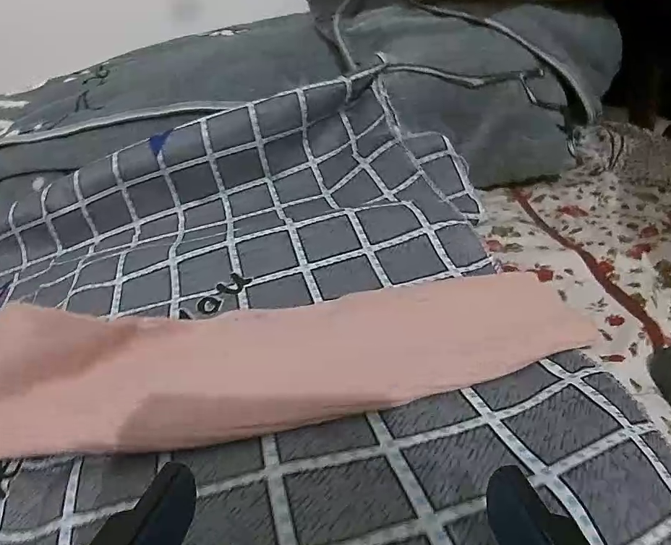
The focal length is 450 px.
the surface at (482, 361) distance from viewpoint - 19.0 cm
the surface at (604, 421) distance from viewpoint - 14.1 cm
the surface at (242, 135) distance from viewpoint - 36.7 cm
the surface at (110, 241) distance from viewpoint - 37.0 cm
